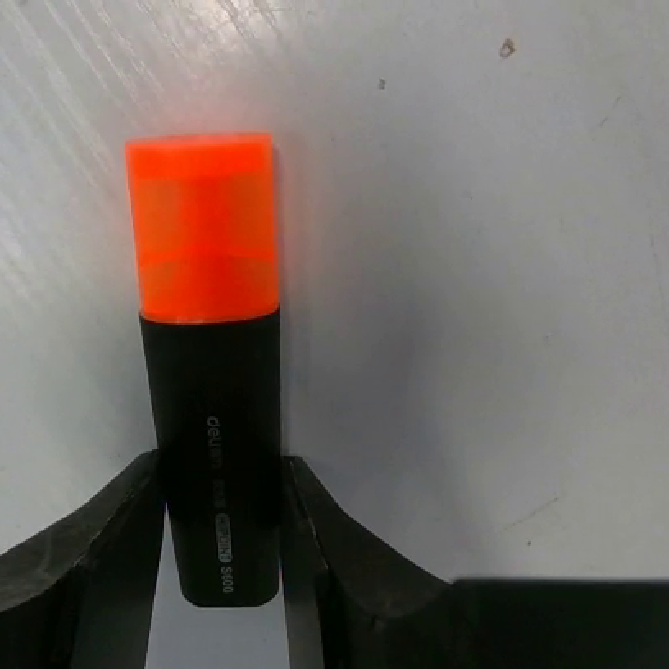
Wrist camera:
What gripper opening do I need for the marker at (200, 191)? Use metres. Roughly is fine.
0.03m

